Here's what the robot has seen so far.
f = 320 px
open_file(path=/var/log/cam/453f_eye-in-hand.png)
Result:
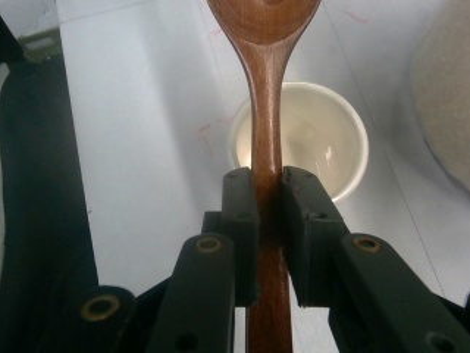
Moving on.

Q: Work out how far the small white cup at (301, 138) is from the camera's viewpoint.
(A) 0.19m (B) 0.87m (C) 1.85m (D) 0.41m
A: A
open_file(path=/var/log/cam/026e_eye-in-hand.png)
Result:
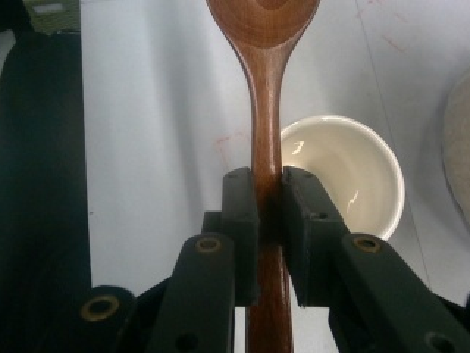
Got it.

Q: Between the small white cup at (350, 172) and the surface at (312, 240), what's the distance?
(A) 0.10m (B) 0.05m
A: A
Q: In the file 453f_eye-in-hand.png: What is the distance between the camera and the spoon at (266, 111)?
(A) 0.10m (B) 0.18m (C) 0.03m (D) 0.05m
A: A
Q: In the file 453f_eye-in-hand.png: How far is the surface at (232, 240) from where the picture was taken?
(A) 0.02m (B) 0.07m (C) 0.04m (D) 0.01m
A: B
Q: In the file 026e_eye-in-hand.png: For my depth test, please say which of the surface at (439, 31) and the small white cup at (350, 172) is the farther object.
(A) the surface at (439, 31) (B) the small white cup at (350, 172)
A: A
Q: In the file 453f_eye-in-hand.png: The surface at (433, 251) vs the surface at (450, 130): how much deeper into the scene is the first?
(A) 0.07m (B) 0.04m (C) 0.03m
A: C
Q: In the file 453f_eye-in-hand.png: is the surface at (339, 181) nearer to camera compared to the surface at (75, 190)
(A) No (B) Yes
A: B
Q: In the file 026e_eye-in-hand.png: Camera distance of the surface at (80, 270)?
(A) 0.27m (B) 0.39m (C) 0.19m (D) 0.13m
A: A
